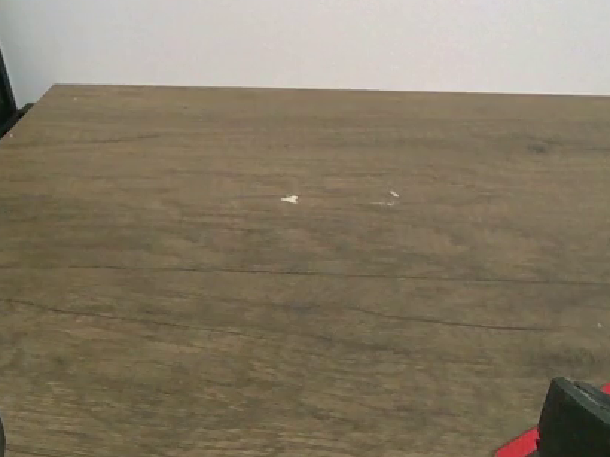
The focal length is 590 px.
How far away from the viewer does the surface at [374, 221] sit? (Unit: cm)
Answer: 33.7
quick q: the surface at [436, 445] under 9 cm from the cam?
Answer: no
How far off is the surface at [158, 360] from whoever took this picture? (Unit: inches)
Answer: 9.8
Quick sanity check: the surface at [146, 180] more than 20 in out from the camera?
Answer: no
